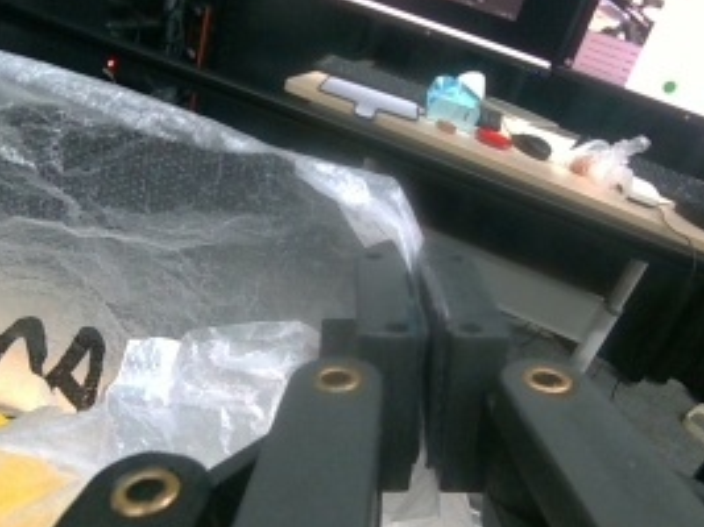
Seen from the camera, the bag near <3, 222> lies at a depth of 0.17 m.
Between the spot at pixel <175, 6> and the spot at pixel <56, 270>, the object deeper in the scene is the spot at pixel <175, 6>.
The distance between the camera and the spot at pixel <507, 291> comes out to 1.60 m.
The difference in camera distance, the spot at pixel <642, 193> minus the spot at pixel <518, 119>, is -0.33 m.
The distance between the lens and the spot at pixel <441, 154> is 0.99 m.
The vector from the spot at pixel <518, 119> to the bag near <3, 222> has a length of 1.36 m.
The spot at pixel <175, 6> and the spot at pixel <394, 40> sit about 0.71 m from each other.
